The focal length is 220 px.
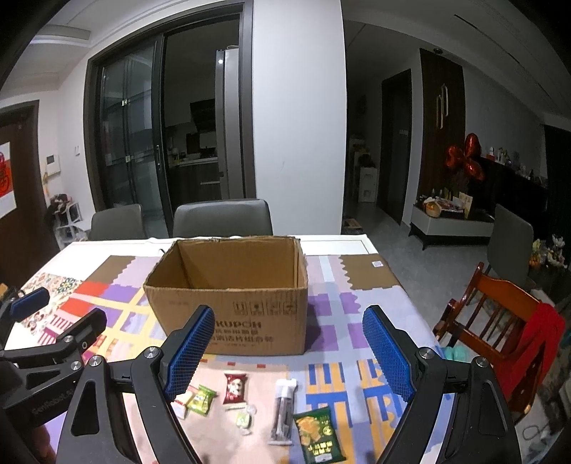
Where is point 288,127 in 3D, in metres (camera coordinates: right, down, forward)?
(-0.003, -0.742, 1.243)

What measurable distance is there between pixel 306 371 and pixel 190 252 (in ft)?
0.979

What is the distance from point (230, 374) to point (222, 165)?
1611 mm

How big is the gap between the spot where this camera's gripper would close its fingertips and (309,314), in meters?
0.315

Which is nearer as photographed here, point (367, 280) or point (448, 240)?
point (367, 280)

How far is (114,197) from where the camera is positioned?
153.8 centimetres

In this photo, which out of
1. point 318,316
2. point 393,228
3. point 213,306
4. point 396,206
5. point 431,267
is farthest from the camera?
point 396,206

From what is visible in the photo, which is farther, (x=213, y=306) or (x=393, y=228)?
(x=393, y=228)

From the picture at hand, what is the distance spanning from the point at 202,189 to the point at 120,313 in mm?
3278

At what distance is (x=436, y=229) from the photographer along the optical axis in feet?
6.425

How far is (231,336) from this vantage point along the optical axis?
30.4 cm

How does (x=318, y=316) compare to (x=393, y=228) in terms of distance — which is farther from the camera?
(x=393, y=228)

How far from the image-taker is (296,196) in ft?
4.800

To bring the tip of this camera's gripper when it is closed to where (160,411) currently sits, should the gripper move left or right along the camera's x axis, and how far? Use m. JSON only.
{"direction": "left", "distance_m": 0.040}

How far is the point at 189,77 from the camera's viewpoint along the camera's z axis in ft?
8.358

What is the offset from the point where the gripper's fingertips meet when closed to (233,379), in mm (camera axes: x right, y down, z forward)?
(-83, 163, 148)

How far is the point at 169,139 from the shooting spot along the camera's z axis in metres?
3.178

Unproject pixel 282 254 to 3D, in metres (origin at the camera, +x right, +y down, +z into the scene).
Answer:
(-0.011, 0.015, 0.405)

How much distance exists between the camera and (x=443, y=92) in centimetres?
149.4

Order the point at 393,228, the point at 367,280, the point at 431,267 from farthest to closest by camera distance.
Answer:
the point at 393,228 → the point at 431,267 → the point at 367,280

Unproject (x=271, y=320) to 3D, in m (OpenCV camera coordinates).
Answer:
(-0.023, 0.101, 0.286)

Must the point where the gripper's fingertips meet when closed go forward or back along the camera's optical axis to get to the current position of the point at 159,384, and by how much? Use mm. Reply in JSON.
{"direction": "back", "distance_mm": 74}

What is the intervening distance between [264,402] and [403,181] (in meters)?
2.953

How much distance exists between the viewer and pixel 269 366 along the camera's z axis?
0.320m

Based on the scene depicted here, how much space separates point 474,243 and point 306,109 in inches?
105.03

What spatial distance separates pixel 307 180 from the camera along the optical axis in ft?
4.627

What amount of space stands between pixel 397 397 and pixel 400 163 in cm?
302.7
